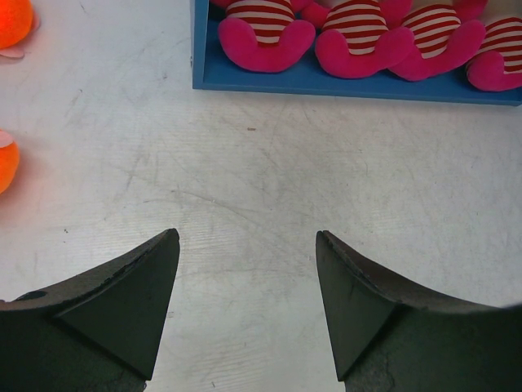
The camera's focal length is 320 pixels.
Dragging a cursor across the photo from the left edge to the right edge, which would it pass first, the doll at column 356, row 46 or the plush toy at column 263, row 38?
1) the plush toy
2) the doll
1)
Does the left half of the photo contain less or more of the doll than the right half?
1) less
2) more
1)
